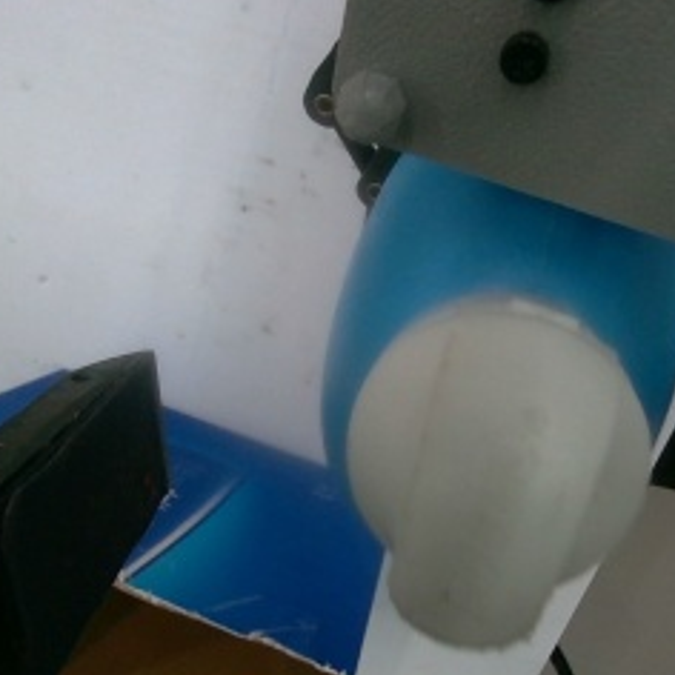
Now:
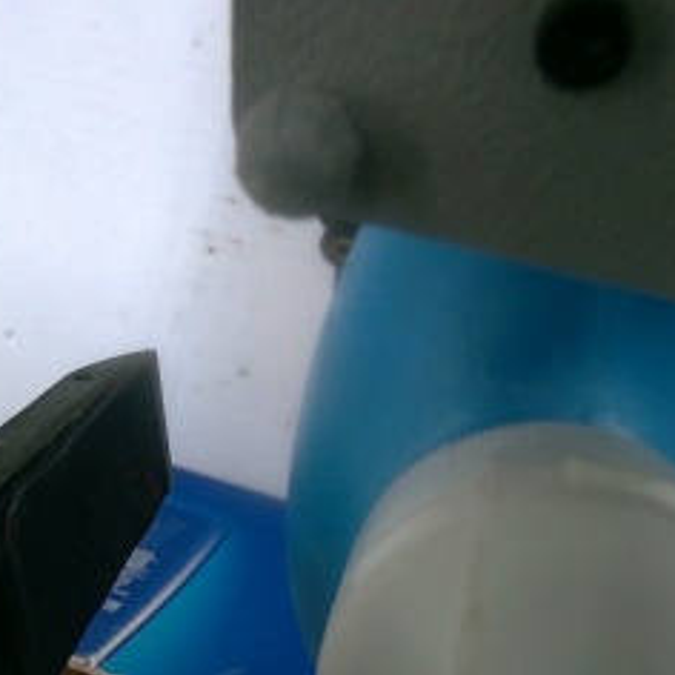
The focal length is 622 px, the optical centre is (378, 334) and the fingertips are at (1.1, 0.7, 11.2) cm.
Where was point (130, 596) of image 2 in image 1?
[154, 524]
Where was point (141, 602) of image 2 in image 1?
[165, 529]
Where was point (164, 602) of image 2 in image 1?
[186, 532]
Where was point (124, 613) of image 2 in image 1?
[149, 538]
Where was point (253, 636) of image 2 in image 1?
[268, 570]
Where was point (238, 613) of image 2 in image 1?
[255, 549]
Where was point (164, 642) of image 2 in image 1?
[186, 566]
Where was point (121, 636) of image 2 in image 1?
[147, 557]
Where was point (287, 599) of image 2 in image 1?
[300, 542]
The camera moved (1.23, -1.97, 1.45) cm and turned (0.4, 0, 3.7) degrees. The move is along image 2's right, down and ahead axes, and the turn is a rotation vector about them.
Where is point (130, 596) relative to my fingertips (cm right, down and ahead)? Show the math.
Match in image 1: (154, 524)
Lens distortion: small
Without the rotation = (154, 524) rotated by (-0.4, 0, -3.7) degrees = (166, 543)
Disparity in y = 543 - 596 = -53 px
Pixels from centre = 543 - 334 = 209 px
Depth = (focal length · move down - pixels from centre · move ahead) / disparity = (622 · (-1.97) - 209 · 1.45) / (-53) = (-1225.34 - 303.05) / (-53) = -1528.39 / (-53) = 28.8 cm
Right of the camera = (x - centre x) · depth / focal length = (130 - 378) · 28.8 / 622 = -11.5 cm
Down from the camera = (y - centre y) · depth / focal length = (596 - 334) · 28.8 / 622 = 12.1 cm
From the fingertips = (right, down, depth) - fingertips = (-11.5, 12.1, 28.8) - (1.1, 0.7, 11.2) = (-12.6, 11.4, 17.6) cm
Between the fingers? no
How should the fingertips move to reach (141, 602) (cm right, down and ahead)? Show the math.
Match in image 1: (165, 529)
Lens distortion: small
Without the rotation = (165, 529) rotated by (-0.4, 0, -3.7) degrees = (178, 547)
Disparity in y = 547 - 602 = -55 px
Pixels from centre = 547 - 334 = 213 px
Depth = (focal length · move down - pixels from centre · move ahead) / disparity = (622 · (-1.97) - 213 · 1.45) / (-55) = (-1225.34 - 308.85) / (-55) = -1534.19 / (-55) = 27.9 cm
Right of the camera ≈ -10.8 cm
Down from the camera ≈ 12.2 cm
From the fingertips = (right, down, depth) - fingertips = (-10.8, 12.2, 27.9) - (1.1, 0.7, 11.2) = (-11.9, 11.5, 16.7) cm
Between the fingers? no
